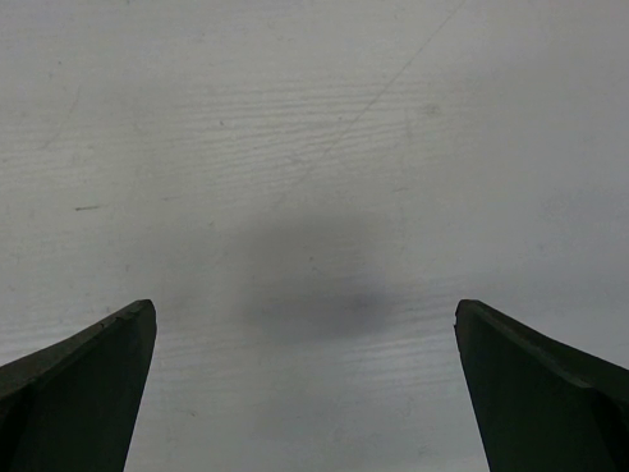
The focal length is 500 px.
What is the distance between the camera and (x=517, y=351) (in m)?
0.10

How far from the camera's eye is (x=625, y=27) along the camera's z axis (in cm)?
20.4

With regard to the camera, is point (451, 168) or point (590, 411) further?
point (451, 168)

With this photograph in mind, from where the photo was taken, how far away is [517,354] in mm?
104

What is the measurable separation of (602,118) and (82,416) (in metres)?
0.22

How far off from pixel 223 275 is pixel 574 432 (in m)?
0.15

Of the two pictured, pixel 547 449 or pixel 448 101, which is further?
pixel 448 101

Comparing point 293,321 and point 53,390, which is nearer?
point 53,390

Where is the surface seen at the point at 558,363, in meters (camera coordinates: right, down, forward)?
(0.045, 0.024, 0.093)

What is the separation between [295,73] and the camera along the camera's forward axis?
0.662 feet

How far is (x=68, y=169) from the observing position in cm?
20.2

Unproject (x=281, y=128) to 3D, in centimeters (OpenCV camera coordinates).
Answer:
(-1.3, -4.3, 20.4)

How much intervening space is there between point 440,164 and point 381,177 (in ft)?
0.08

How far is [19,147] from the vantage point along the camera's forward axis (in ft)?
0.66

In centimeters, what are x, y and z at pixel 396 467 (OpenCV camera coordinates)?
(3.6, 10.2, 22.0)

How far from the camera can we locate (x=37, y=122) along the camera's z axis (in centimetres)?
20.0

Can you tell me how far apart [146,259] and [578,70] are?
0.19 meters

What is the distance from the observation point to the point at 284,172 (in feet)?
0.68

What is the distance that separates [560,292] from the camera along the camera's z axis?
21.6 centimetres

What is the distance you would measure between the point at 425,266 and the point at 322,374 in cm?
6.3

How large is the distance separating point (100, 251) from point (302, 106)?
0.10m
